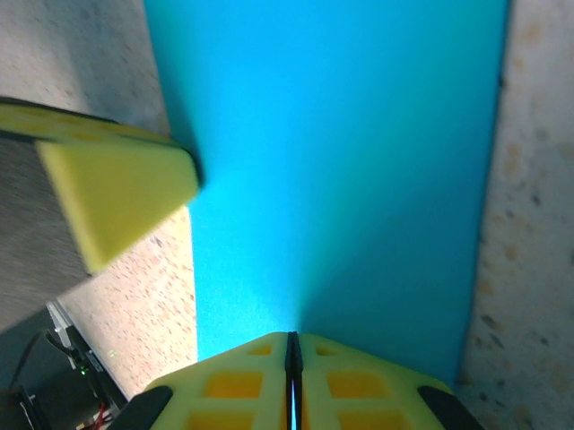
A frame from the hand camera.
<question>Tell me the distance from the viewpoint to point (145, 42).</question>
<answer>10.8 cm.</answer>
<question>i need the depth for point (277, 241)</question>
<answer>9.6 cm.</answer>
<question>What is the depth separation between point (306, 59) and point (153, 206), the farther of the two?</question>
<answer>2.9 cm.</answer>
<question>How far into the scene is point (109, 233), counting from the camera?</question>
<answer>9.0 cm.</answer>
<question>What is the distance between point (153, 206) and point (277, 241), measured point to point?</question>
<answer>3.7 cm.</answer>
